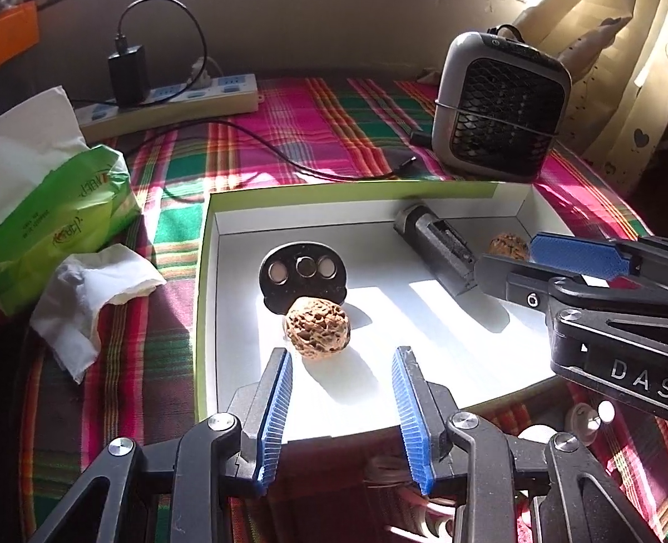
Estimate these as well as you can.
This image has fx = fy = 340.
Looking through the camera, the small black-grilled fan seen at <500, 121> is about 24.5 centimeters away.
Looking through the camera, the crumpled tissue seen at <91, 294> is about 14.8 centimeters away.
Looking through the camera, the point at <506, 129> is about 25.0 centimeters away.
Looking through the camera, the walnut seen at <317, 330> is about 14.9 centimeters away.
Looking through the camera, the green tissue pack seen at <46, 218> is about 16.8 centimeters away.
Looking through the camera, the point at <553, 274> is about 11.2 centimeters away.
